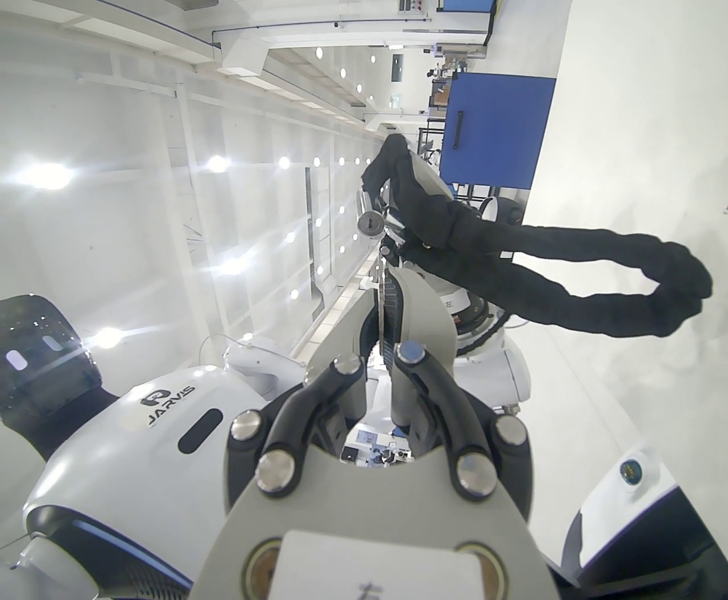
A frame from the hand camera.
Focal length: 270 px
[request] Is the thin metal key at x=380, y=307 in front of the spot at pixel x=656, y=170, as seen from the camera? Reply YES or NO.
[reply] YES
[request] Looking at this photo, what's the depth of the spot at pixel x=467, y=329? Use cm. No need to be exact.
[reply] I'd say 24 cm.
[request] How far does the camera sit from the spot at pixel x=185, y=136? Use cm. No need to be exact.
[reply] The depth is 327 cm.
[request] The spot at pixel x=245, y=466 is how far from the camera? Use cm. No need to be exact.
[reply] About 7 cm.
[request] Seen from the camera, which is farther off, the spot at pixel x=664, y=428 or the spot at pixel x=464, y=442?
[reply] The spot at pixel x=664, y=428 is further away.
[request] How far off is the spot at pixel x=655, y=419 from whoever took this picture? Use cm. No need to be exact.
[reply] About 23 cm from the camera.
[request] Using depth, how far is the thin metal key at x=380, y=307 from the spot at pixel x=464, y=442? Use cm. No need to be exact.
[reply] Roughly 7 cm in a straight line.
